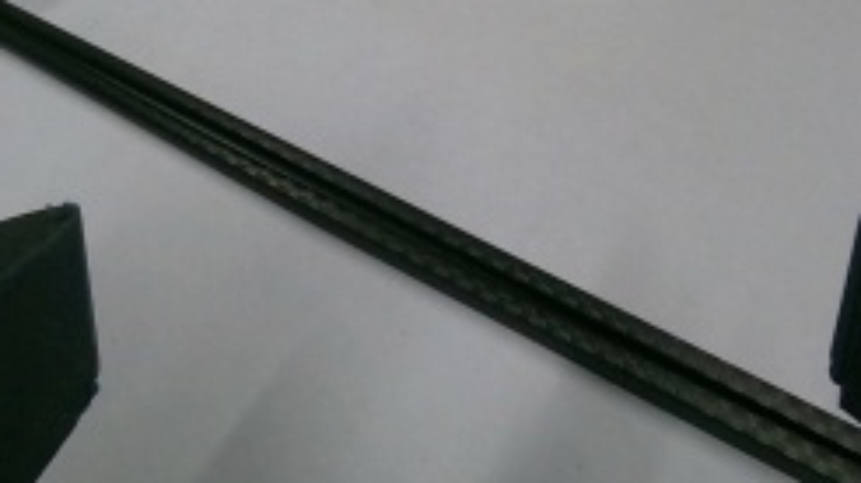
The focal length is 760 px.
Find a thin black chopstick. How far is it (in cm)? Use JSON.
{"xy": [726, 400], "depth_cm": 13.7}
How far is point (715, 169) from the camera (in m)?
0.173
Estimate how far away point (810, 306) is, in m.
0.154
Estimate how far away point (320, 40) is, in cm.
18.2
